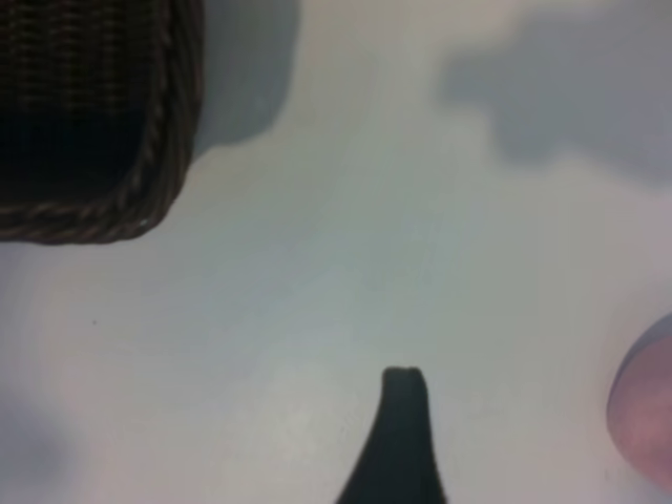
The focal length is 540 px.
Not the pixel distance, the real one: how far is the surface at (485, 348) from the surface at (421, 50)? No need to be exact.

The direct distance between the surface at (485, 348) and the surface at (421, 50) works out to 0.14 m.

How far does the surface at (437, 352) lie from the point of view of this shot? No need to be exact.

The estimated depth of the surface at (437, 352) from the camera is 0.25 m.

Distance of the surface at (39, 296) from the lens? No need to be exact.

Looking through the camera, the surface at (39, 296) is about 0.26 m away.

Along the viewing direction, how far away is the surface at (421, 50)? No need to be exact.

From the lens, the surface at (421, 50) is about 0.24 m away.

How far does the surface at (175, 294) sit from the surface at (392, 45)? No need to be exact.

The surface at (175, 294) lies at a distance from the surface at (392, 45) of about 0.15 m.

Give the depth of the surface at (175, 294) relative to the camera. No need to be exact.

In this image, the depth of the surface at (175, 294) is roughly 0.26 m.

